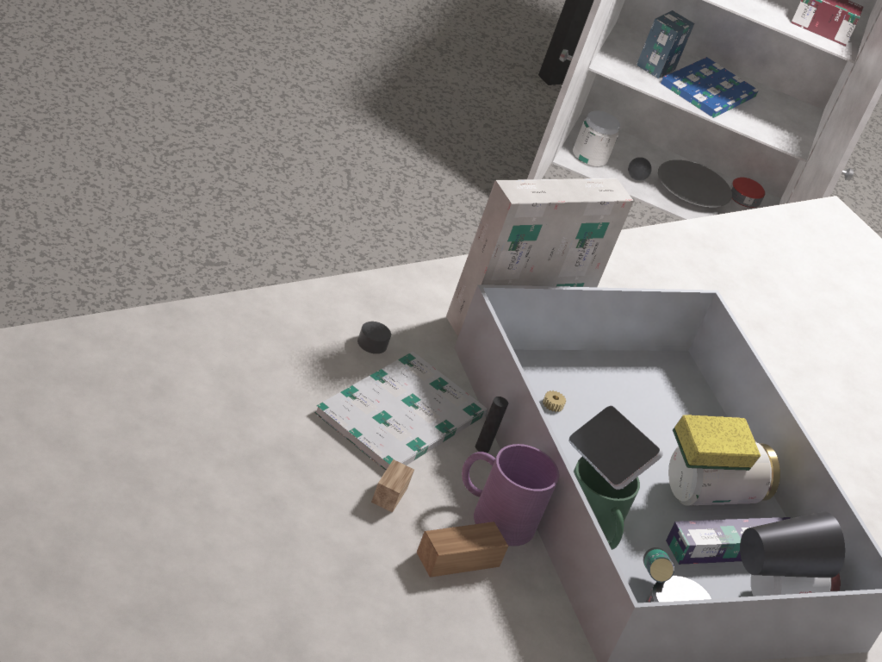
Which sits in front relative to the camera, the phone at <615, 446> or the point at <718, 73>?
It's the phone at <615, 446>.
Which sits in front relative to the camera, the point at <636, 303> or the point at <338, 611>?
It's the point at <338, 611>.
What's the depth of the block at <393, 485> in this frame? A rough figure will do.
It's roughly 2.3 metres from the lens.
Tell me how far into the scene the mug at <513, 490> sits, measured from the camera. A rough figure will do.
Approximately 2.3 metres.
Please tell me the depth of the point at <487, 558> as seen from the camera. A rough figure will do.
2.3 metres from the camera.
Estimate the distance between the camera and the point at <704, 633>. A rough figure will do.
That's 2.2 metres.
